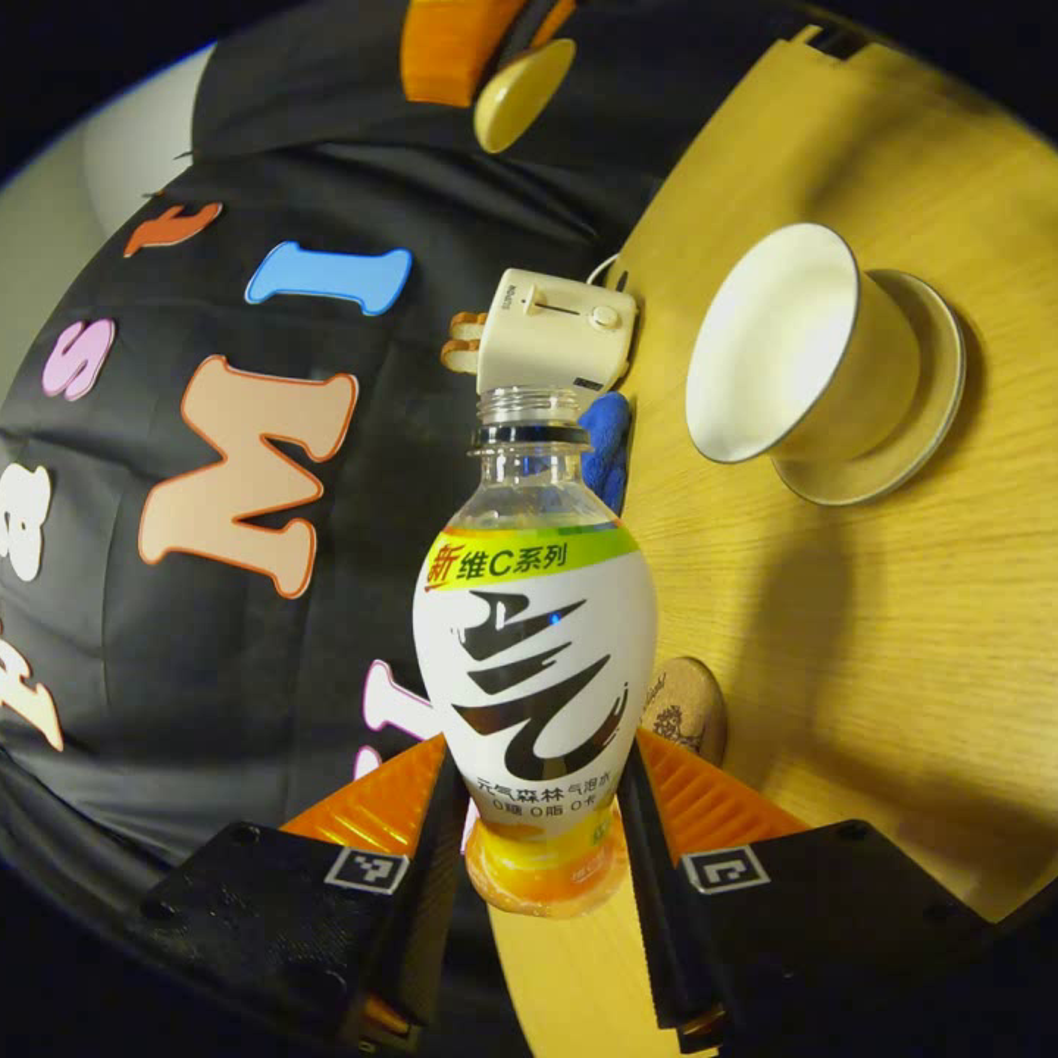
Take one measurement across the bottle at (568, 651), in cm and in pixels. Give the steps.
Actual span ≈ 5.1 cm
Edges: (418, 651), (653, 651)
Span in pixels = 653 − 418 = 235 px
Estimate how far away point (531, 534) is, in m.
0.092
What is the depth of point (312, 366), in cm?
67.0
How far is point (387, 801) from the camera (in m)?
0.091
